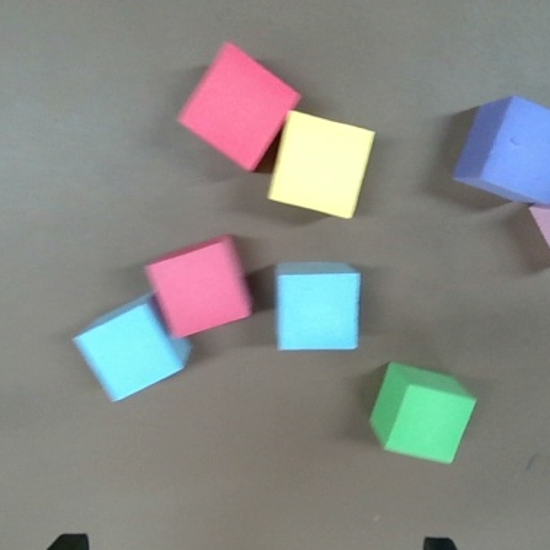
If the picture were gradually cropped from its right side, which of the yellow block located at (x=323, y=153) or the pink block located at (x=236, y=109) would survive longer?
The pink block.

Packing a shelf left to right in the order shown in the photo, does the yellow block located at (x=323, y=153) go in before or after the pink block located at (x=236, y=109)?
After.

